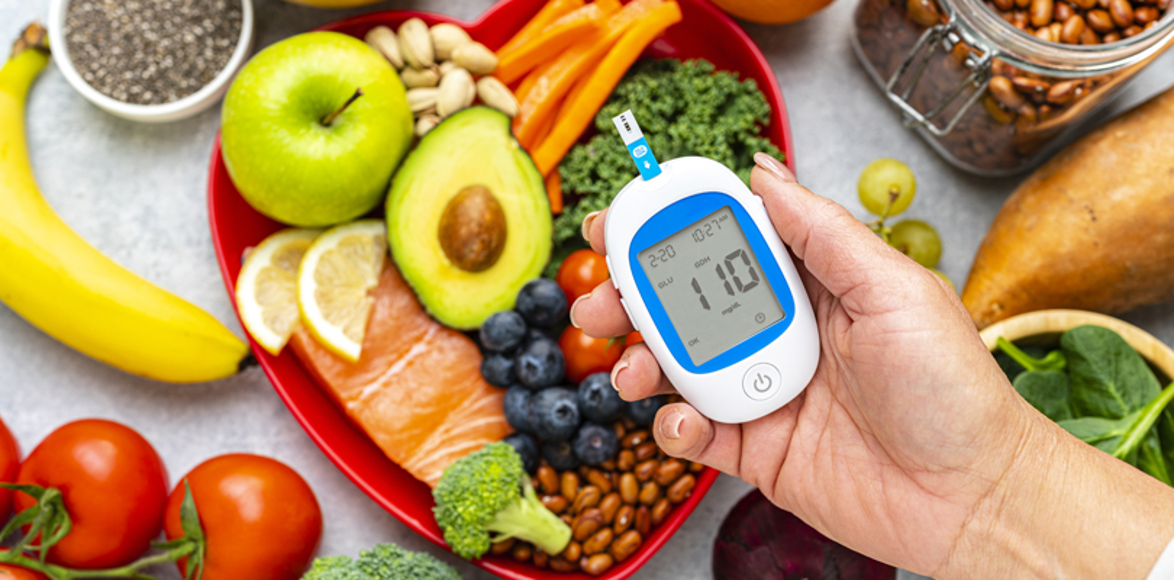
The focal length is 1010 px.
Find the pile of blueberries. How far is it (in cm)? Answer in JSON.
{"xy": [547, 389], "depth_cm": 42.2}
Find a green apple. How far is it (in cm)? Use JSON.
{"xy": [315, 129], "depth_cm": 41.6}
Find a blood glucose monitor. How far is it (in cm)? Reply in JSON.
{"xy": [709, 284], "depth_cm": 34.4}
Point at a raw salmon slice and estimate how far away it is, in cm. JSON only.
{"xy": [412, 384], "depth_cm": 44.0}
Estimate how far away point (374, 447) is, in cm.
45.1
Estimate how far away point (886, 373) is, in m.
0.336
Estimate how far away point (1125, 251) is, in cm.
42.6
